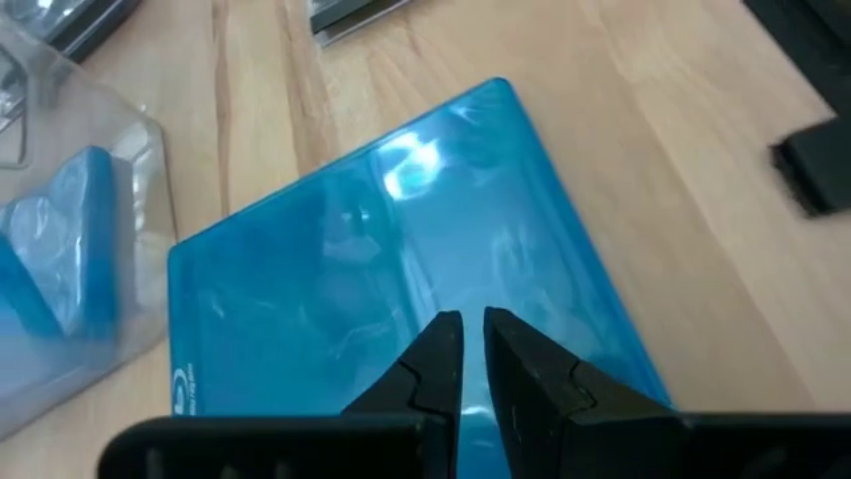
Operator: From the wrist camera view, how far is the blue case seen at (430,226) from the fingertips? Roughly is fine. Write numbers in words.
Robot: Five centimetres.
